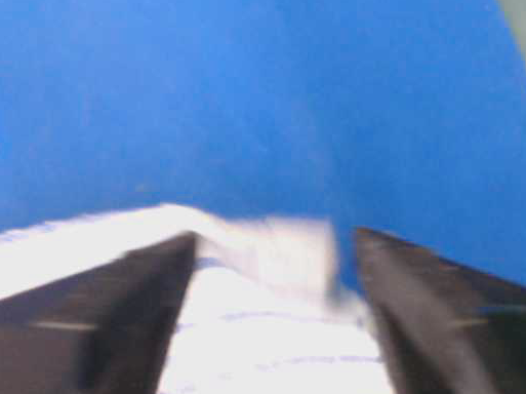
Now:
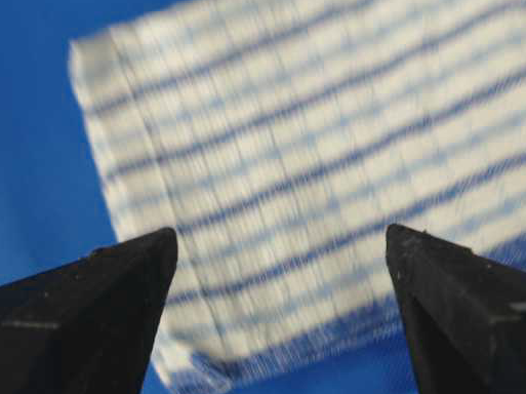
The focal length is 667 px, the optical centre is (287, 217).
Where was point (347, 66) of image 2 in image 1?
out of view
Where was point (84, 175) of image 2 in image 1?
out of view
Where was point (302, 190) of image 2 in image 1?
out of view
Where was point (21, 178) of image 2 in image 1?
out of view
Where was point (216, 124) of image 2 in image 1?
out of view
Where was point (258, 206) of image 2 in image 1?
out of view
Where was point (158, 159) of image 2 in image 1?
out of view
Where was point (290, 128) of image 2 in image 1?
out of view
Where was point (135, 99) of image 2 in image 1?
out of view
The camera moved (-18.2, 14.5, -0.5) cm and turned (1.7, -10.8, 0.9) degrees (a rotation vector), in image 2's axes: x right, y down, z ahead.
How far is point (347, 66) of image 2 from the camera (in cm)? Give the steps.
Match in image 1: out of view, so can't triangulate
Depth by eye ≈ 25.4 cm
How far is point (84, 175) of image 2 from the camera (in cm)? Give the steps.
Match in image 1: out of view, so can't triangulate
Depth by eye ≈ 25.9 cm
